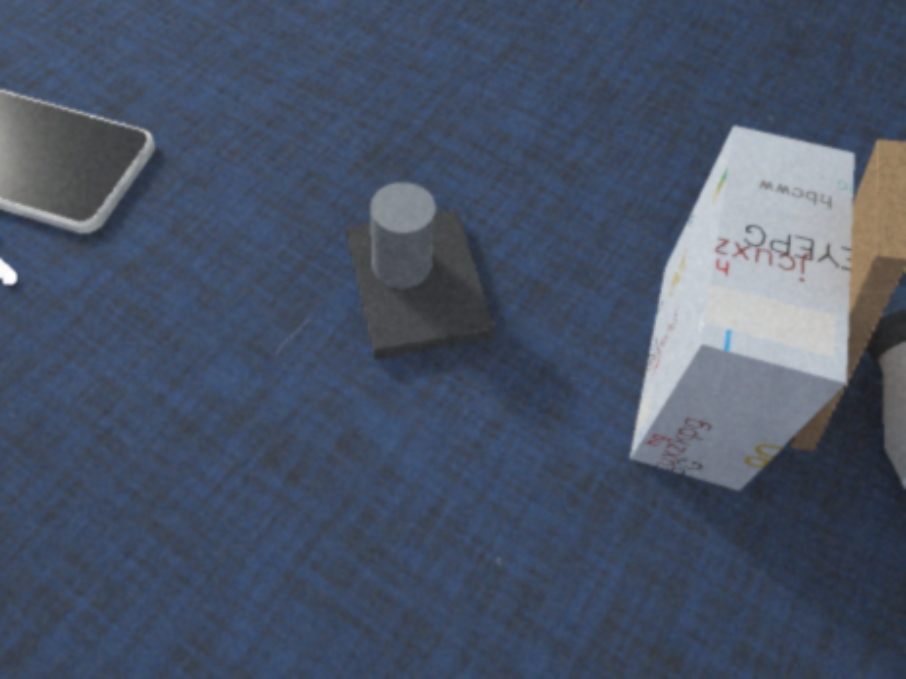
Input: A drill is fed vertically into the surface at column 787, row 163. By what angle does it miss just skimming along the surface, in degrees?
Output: 90
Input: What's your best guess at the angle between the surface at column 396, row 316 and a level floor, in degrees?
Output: 0
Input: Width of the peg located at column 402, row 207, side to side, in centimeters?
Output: 2.8
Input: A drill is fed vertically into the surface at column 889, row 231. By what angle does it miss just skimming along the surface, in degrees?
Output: 79
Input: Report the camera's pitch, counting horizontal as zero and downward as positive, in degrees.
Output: 59
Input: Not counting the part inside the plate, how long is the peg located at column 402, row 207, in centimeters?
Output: 4.3
